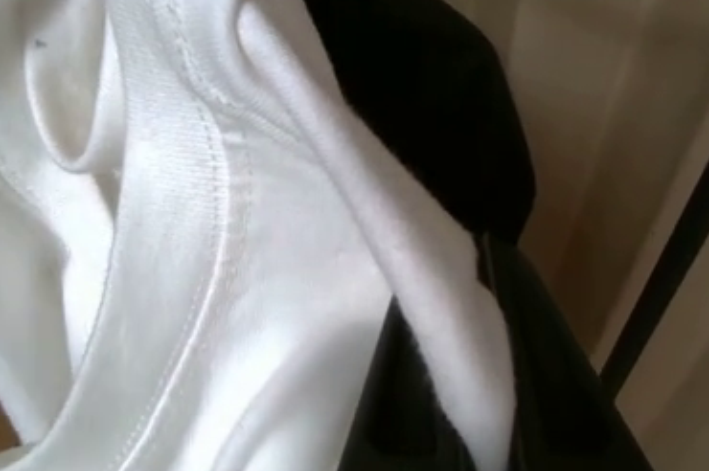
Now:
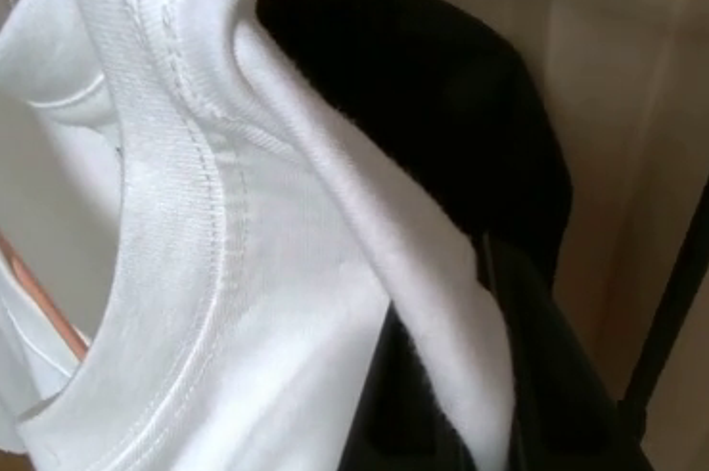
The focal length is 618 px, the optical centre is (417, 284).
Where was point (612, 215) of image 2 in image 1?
[569, 210]
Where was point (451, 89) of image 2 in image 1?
[418, 77]
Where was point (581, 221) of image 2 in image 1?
[538, 214]
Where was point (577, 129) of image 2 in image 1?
[540, 123]
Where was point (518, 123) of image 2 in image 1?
[483, 115]
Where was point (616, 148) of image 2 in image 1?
[577, 144]
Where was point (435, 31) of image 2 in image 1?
[406, 17]
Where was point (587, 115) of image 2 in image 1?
[551, 110]
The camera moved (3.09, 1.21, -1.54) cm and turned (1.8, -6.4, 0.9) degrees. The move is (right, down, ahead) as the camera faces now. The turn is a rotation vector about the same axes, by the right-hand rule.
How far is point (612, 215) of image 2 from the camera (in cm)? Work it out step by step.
Same point in image 1: (569, 210)
Lens distortion: small
Without the rotation = (569, 210) rotated by (-1.8, 6.4, -0.9) degrees = (643, 224)
Shift in x = 643 - 612 = 31 px
Pixels from centre = 643 - 417 = 226 px
Depth = (focal length * move right - pixels from centre * move ahead) / shift = (618 * 3.09 - 226 * (-1.54)) / 31 = (1909.62 - (-348.04)) / 31 = 2257.66 / 31 = 72.8 cm
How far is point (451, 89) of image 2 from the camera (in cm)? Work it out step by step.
Same point in image 1: (418, 77)
Lens distortion: small
Without the rotation = (418, 77) rotated by (-1.8, 6.4, -0.9) degrees = (484, 97)
Shift in x = 484 - 451 = 33 px
Pixels from centre = 484 - 417 = 67 px
Depth = (focal length * move right - pixels from centre * move ahead) / shift = (618 * 3.09 - 67 * (-1.54)) / 33 = (1909.62 - (-103.18)) / 33 = 2012.8 / 33 = 61.0 cm
